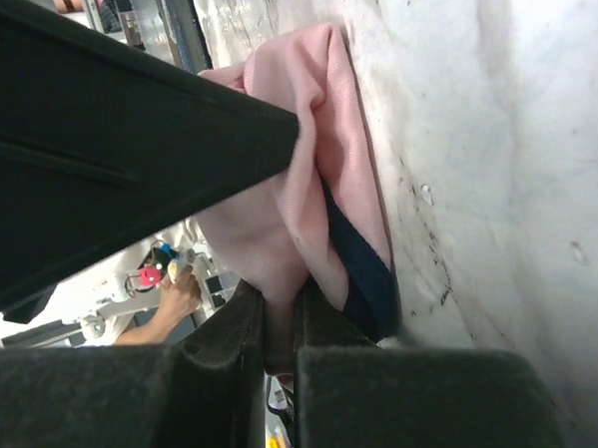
Input: Tell me whether the spot at pixel (300, 231) is closer to the camera than the spot at pixel (28, 282).
Output: nope
Input: Work out how far the spot at pixel (180, 72) is from the camera's viewpoint. Report lengths in inches.
Output: Its depth is about 3.0 inches.
Input: What's the depth of the spot at pixel (68, 183) in this frame? Report lengths in inches.
Output: Maybe 2.9 inches.
